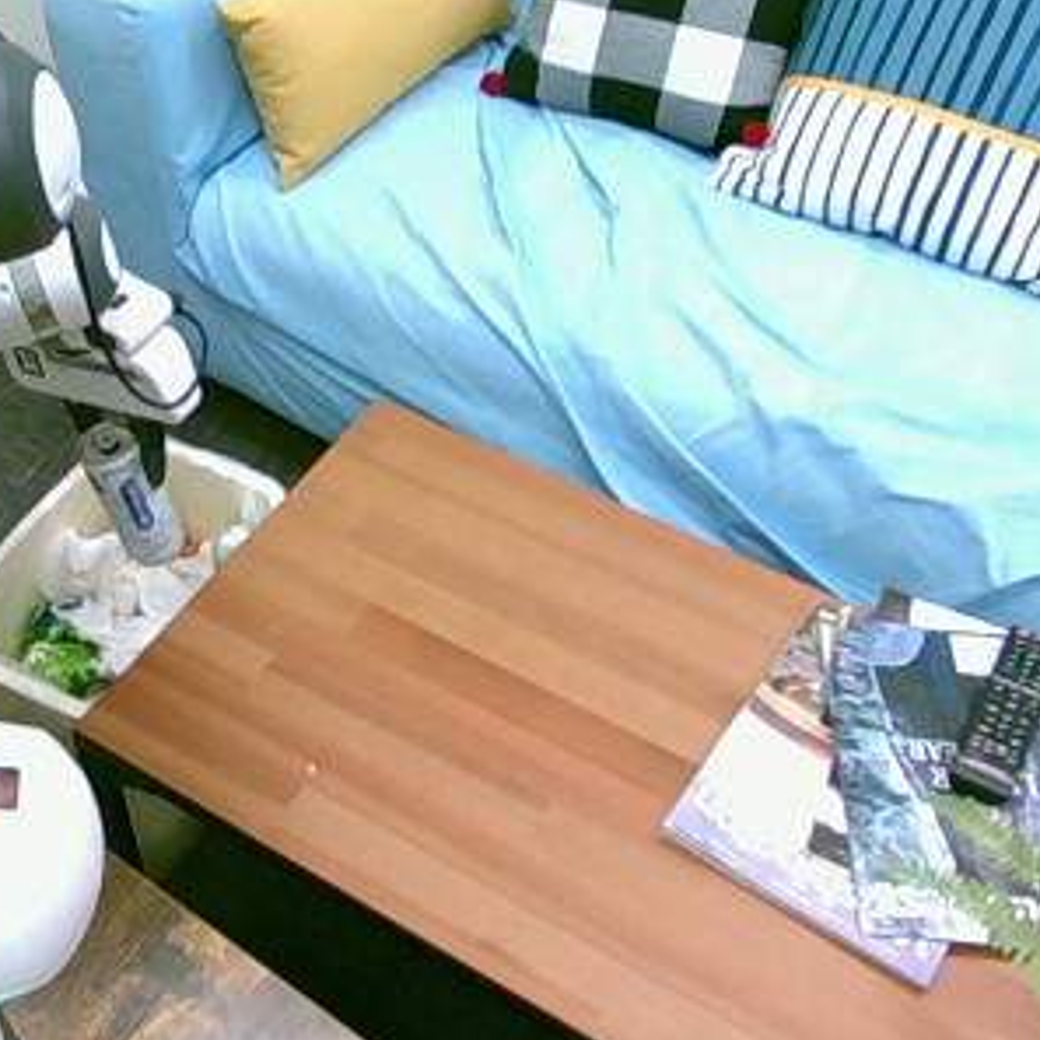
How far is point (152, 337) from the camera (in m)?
1.142
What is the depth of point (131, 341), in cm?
111.8
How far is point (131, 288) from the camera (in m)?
1.147
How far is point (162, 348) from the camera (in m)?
1.142
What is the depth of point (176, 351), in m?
1.153
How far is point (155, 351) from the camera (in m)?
1.138
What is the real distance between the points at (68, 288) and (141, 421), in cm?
22.4
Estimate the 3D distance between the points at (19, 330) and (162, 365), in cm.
14.7
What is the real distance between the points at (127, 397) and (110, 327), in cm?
8.4
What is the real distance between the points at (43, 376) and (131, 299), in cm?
14.5
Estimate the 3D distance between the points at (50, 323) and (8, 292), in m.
0.041
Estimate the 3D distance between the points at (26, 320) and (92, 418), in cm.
24.1
